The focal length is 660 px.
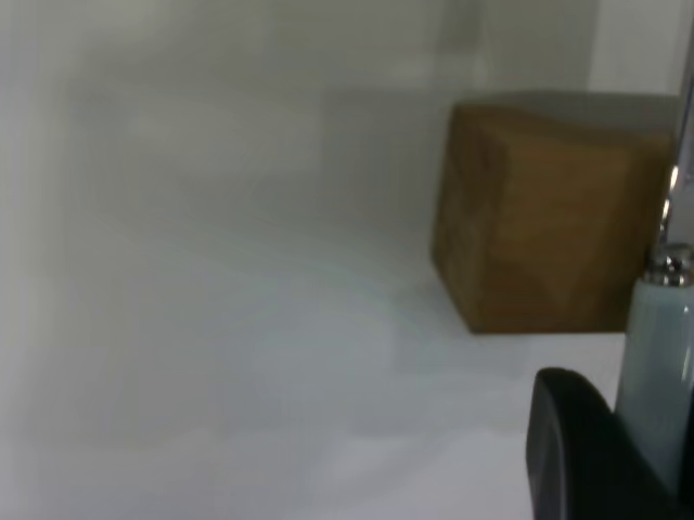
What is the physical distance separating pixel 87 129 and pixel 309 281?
4.9 centimetres

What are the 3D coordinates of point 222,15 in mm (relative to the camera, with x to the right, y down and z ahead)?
(-22, -41, 109)

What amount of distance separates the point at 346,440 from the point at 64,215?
78 millimetres

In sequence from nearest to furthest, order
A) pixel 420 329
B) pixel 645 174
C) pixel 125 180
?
pixel 645 174
pixel 125 180
pixel 420 329

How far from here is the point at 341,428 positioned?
0.15 metres

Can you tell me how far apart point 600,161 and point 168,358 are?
0.09 meters

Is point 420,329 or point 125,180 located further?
point 420,329

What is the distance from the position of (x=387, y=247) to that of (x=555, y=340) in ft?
0.15

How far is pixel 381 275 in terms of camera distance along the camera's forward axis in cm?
13.5

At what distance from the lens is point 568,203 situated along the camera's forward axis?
0.10 metres

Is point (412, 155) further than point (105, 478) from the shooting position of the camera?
No

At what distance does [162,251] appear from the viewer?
0.417 ft

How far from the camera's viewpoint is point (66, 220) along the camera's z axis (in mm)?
122

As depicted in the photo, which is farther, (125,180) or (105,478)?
(105,478)

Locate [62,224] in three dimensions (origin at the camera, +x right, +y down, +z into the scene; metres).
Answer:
(-0.053, -0.008, 0.122)

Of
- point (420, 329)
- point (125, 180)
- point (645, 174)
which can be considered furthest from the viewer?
point (420, 329)

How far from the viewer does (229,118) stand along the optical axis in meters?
0.12

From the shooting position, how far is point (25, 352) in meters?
0.13

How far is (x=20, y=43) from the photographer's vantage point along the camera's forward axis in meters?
0.11

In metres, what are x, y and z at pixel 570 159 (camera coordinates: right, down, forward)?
(0.031, -0.015, 0.095)

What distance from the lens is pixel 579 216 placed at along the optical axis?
0.322 feet

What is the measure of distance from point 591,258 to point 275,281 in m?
0.06
